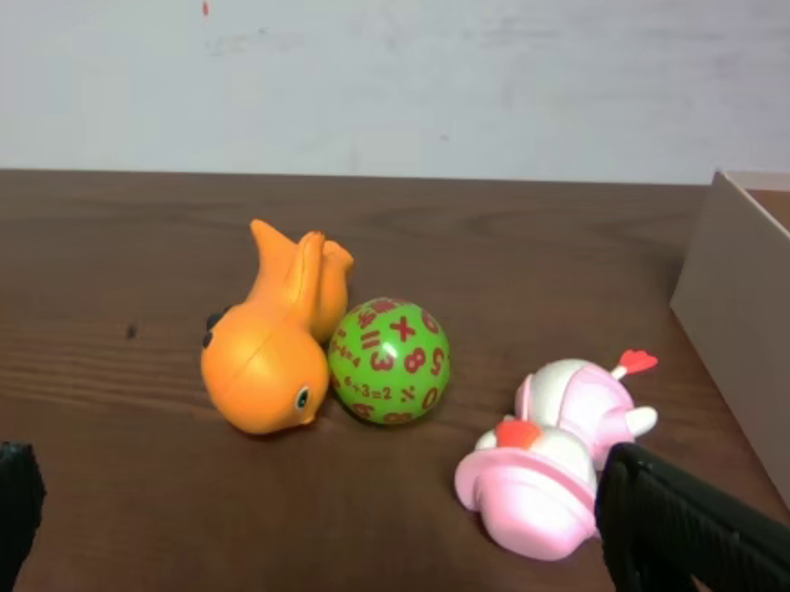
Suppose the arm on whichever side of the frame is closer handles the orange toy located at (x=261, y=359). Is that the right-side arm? no
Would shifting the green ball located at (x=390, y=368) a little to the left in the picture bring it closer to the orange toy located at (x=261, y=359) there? yes
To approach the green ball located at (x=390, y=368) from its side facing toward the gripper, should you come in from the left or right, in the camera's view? left
